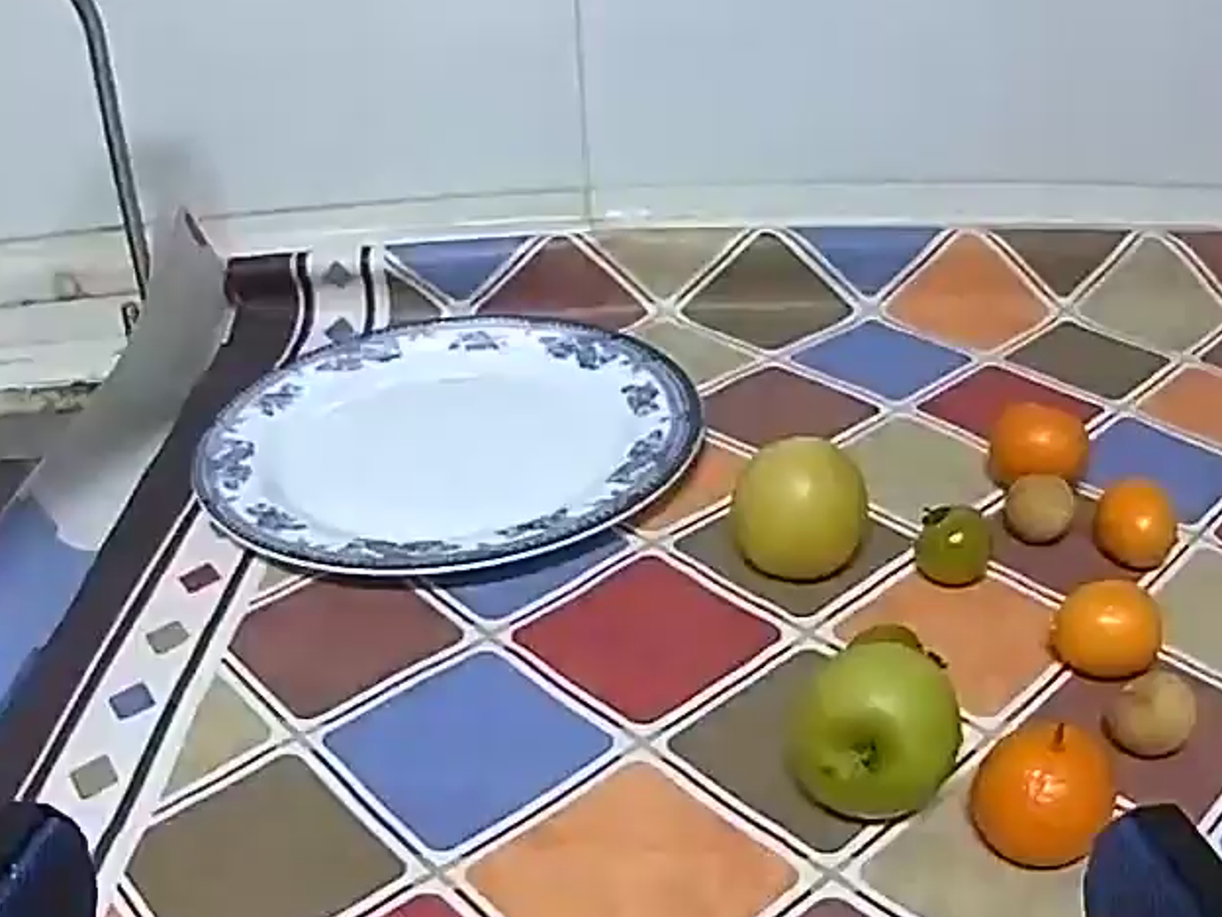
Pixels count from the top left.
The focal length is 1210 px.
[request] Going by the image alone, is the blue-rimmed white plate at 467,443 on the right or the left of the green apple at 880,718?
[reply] Left
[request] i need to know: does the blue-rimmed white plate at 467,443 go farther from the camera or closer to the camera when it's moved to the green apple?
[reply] Closer
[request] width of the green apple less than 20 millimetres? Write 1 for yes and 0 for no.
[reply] 0
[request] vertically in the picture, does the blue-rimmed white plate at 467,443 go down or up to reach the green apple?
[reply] Down
